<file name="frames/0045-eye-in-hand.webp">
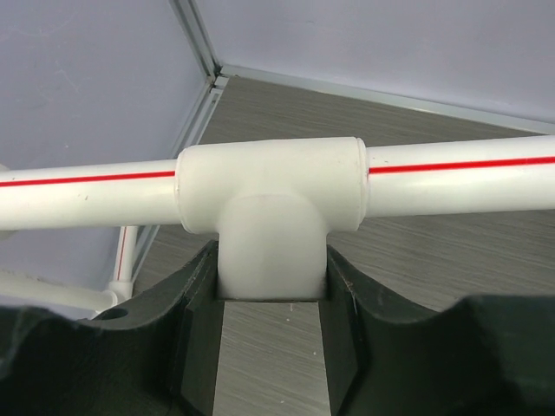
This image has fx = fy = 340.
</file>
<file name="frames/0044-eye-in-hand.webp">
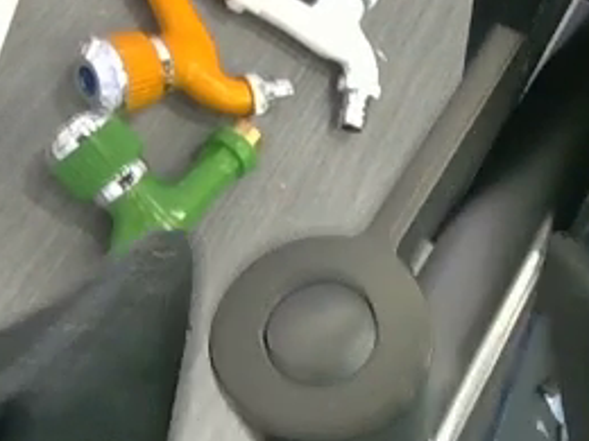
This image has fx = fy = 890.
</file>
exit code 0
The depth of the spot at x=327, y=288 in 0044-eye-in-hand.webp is twelve centimetres.
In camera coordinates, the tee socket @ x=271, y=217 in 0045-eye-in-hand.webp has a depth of eleven centimetres.
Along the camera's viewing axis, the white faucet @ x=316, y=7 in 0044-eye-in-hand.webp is forty-eight centimetres out.
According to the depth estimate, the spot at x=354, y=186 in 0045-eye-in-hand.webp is eleven centimetres from the camera.
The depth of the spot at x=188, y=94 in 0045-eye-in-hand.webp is sixty-five centimetres.
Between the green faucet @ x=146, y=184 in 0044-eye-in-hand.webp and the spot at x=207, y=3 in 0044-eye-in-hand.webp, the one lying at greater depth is the spot at x=207, y=3 in 0044-eye-in-hand.webp.
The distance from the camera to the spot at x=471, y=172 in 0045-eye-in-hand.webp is eleven centimetres.
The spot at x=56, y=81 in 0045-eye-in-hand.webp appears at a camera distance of thirty-nine centimetres.
